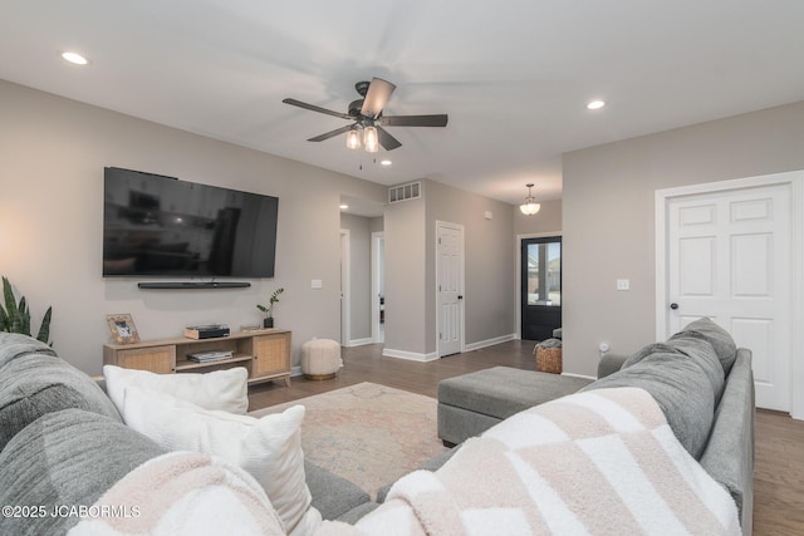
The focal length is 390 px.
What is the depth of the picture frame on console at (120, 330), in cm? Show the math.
Edges: (118, 314), (127, 344)
Actual size ≈ 26.5 cm
Apparent size = √((127 − 118)² + (344 − 314)²) = 31 px
Depth = focal length × actual size ÷ apparent size = 390 × 26.5 ÷ 31 = 333.4 cm
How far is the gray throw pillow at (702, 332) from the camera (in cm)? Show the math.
Edges: (673, 334), (730, 370)
Actual size ≈ 29.0 cm
Apparent size = √((730 − 673)² + (370 − 334)²) = 67 px
Depth = focal length × actual size ÷ apparent size = 390 × 29.0 ÷ 67 = 168.8 cm
